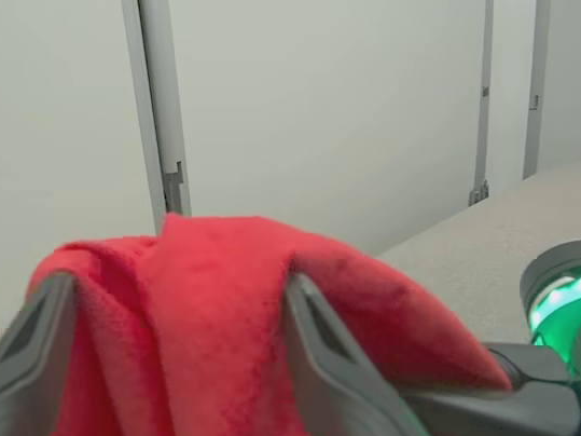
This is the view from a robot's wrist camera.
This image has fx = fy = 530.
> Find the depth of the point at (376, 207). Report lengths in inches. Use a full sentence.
In this image, the depth of the point at (376, 207) is roughly 49.0 inches.
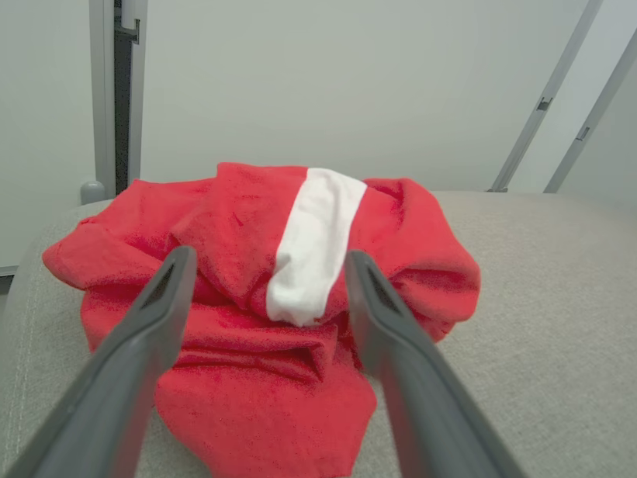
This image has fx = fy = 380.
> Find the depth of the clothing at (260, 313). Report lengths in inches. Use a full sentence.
In this image, the depth of the clothing at (260, 313) is roughly 6.4 inches.
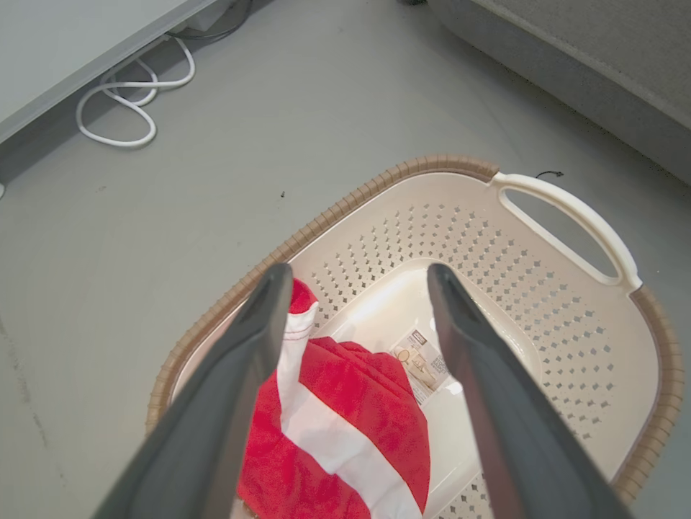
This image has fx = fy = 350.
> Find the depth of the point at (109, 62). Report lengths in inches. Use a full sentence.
In this image, the depth of the point at (109, 62) is roughly 18.9 inches.
